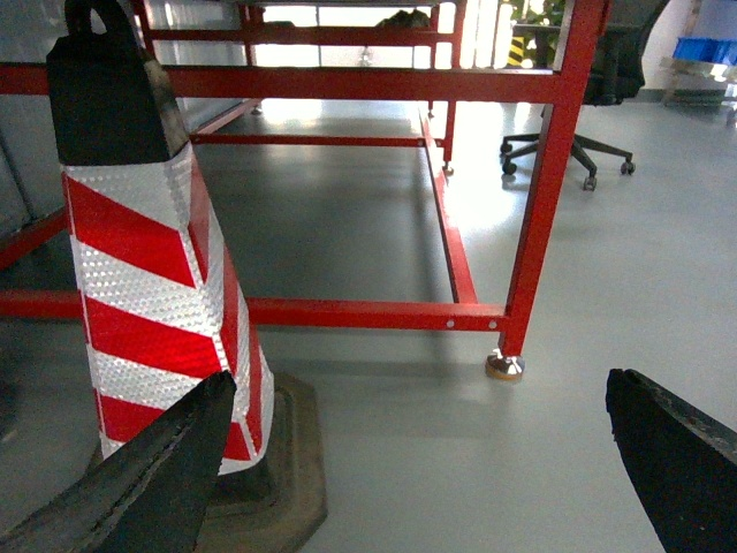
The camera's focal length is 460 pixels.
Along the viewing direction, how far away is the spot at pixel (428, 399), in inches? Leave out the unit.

35.0

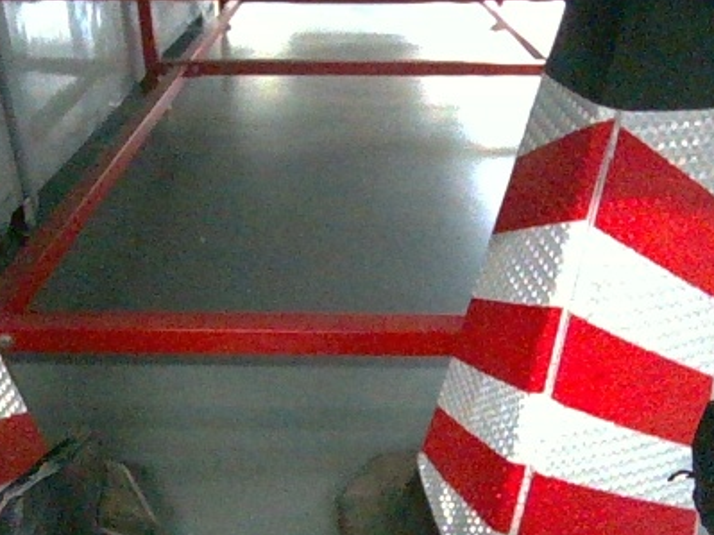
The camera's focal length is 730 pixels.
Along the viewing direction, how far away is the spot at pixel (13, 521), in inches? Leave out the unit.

3.1

